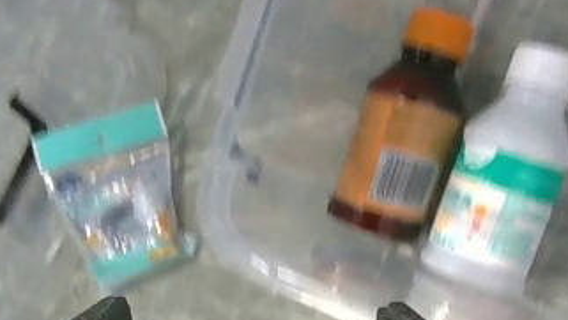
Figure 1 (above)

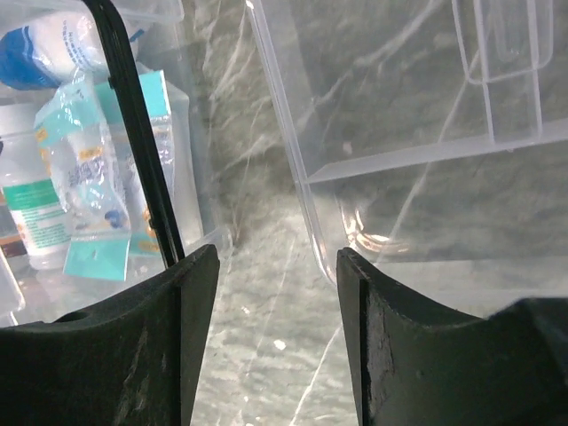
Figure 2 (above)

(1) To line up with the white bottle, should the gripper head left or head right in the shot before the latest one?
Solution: Right
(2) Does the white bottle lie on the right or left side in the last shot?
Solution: Left
